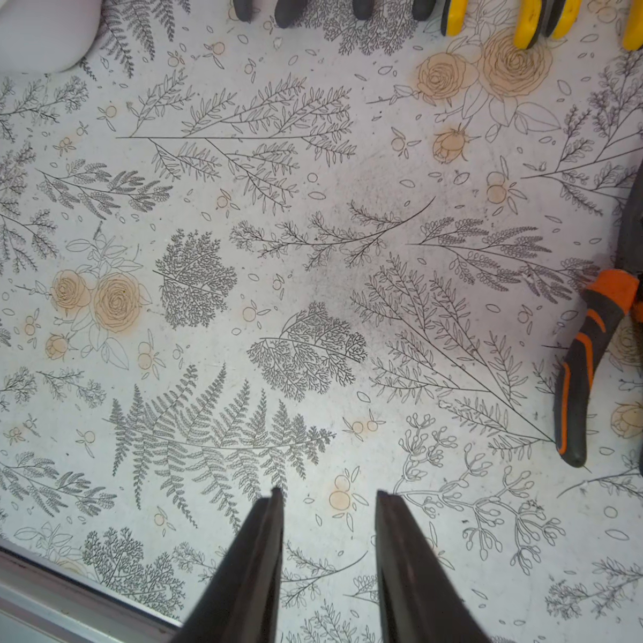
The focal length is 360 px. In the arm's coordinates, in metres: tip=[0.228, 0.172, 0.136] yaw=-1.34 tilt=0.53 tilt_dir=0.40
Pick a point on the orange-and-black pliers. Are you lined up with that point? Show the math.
Orange-and-black pliers: at (627, 289)
Spot straight below the gripper: (347, 416)
Offset right in the picture: about 0.143 m
Offset up in the picture: about 0.069 m
Picture right, in the arm's axes = (cos(yaw), sin(yaw)) = (cos(-1.34), sin(-1.34)) = (0.229, -0.973)
Picture up, in the arm's axes = (-sin(yaw), cos(yaw)) = (0.973, 0.229)
Move = offset right * picture right + offset up * picture up = 0.143 * (0.229, -0.973) + 0.069 * (0.973, 0.229) = (0.100, -0.123) m
New position = tip + move = (0.228, 0.172) + (0.100, -0.123) = (0.328, 0.049) m
Length of the move = sqrt(0.100^2 + (-0.123)^2) = 0.159 m
Lined up (within 0.02 m)? 0.159 >= 0.02, so no
